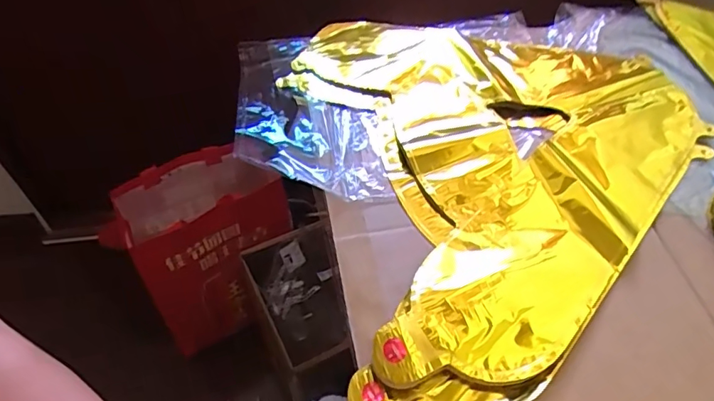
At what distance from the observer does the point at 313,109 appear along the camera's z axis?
1.631 feet

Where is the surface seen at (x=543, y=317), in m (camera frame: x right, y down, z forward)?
(0.129, 0.081, 0.355)

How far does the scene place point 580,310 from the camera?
0.359 m

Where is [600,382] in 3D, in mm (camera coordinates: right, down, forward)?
(158, 118, 333)

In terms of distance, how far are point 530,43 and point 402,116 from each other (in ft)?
0.657

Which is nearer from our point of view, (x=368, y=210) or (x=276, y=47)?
(x=368, y=210)

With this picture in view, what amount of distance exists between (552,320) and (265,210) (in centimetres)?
65.5

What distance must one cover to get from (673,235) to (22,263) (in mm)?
1449

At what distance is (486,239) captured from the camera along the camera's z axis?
1.285ft

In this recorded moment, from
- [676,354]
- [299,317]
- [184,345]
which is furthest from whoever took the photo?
[184,345]

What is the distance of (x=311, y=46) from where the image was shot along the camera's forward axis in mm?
567

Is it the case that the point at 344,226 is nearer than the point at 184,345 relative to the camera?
Yes

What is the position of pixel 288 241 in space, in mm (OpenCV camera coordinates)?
(-122, 73, 912)

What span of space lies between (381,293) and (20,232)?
1.275 m

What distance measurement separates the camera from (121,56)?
72.0 cm

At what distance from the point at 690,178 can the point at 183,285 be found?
82.4 cm

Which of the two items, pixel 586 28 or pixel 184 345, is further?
pixel 184 345

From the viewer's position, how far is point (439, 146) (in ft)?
1.499

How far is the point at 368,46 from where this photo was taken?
570 millimetres

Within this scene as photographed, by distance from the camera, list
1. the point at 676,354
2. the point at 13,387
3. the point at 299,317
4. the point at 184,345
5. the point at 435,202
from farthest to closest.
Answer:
the point at 184,345 > the point at 299,317 > the point at 435,202 > the point at 676,354 > the point at 13,387

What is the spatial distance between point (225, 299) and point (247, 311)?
0.261ft

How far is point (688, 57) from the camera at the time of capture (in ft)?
1.854

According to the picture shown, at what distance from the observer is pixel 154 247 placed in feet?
2.817
